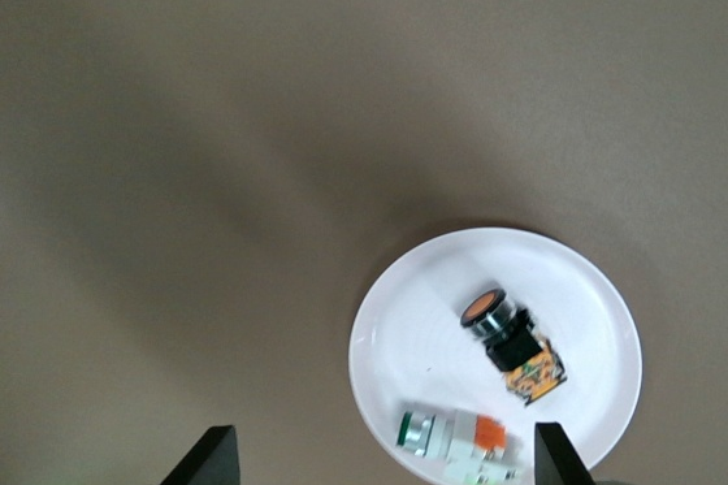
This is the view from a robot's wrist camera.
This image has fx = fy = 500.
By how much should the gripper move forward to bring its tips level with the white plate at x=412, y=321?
170 mm

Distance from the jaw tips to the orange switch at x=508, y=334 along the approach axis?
139 mm

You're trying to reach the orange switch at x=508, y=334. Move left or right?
Right

